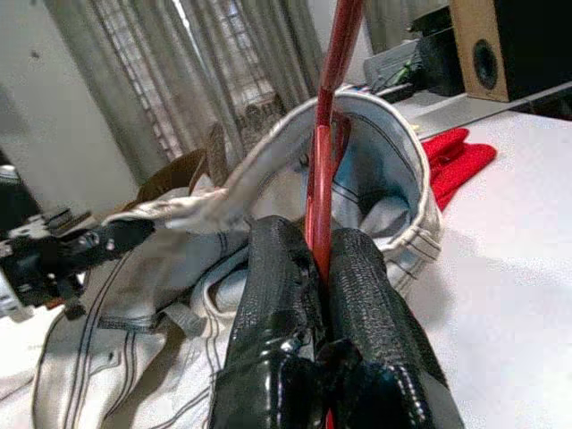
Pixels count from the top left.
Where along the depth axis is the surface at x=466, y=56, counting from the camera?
0.850 meters.
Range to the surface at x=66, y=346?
0.302 meters.
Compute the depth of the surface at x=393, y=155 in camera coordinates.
0.263 meters.
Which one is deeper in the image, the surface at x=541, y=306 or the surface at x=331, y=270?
The surface at x=541, y=306.
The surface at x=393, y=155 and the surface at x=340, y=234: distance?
0.193 meters.
